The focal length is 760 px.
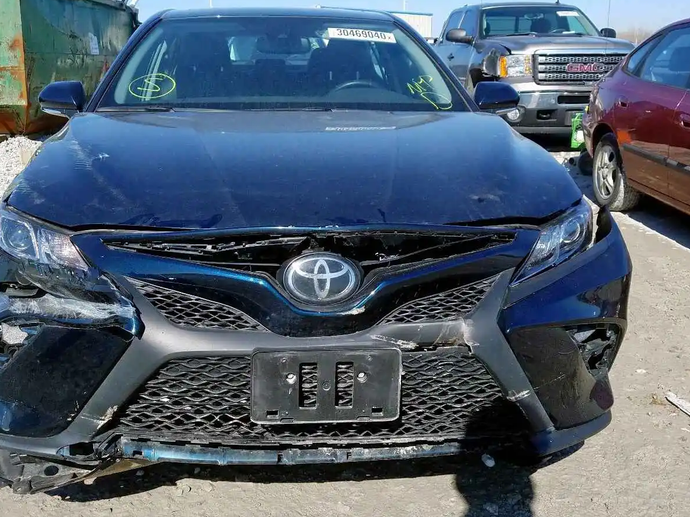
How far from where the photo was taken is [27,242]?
195 centimetres

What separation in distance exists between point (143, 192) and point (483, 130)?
1.32 metres

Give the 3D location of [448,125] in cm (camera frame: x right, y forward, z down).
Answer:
(38, 283, -50)

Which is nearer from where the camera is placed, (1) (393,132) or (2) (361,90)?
(1) (393,132)

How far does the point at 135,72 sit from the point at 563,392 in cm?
220

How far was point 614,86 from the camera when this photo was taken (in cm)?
620

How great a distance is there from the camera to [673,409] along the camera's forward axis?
10.1 ft

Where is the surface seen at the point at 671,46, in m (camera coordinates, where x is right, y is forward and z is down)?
(2.40, 5.68, -1.57)

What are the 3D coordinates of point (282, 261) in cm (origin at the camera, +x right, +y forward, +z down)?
(-16, 191, 1)

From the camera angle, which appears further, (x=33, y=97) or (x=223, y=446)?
(x=33, y=97)

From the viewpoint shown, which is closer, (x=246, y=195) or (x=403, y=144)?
(x=246, y=195)

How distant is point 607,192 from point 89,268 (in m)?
5.41

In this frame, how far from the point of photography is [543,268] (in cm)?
206

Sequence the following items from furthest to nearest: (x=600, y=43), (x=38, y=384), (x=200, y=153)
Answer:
(x=600, y=43) > (x=200, y=153) > (x=38, y=384)

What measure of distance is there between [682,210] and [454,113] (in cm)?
278

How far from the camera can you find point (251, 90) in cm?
309

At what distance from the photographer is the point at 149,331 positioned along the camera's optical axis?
6.02ft

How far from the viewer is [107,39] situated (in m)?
12.5

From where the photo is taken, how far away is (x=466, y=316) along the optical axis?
6.39 ft

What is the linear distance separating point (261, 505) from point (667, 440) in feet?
4.92

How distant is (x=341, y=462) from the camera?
1985 millimetres

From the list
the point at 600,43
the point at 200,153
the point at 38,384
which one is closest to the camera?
the point at 38,384

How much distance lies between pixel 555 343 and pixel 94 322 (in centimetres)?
120
